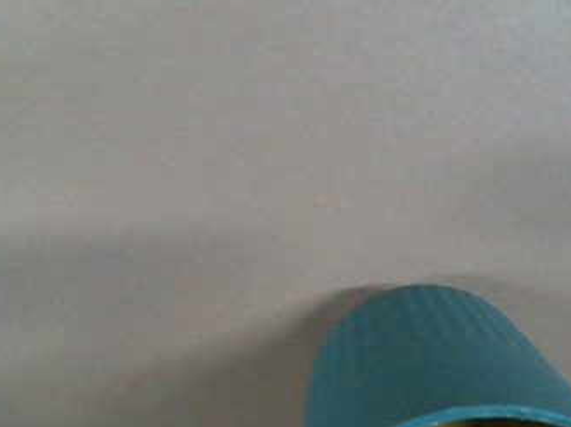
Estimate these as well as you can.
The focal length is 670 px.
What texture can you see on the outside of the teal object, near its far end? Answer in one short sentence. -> It has a row of fine parallel ridges.
Which is farther from the spot the photo was taken from, the spot at pixel (52, 318) or the teal cup @ (454, 363)? Use a full sentence. -> Of the spot at pixel (52, 318) and the teal cup @ (454, 363), the one farther from the camera is the spot at pixel (52, 318).
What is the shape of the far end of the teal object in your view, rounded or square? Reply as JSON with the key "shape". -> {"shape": "rounded"}
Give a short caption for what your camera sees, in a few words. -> Teal cup on a plain grey surface
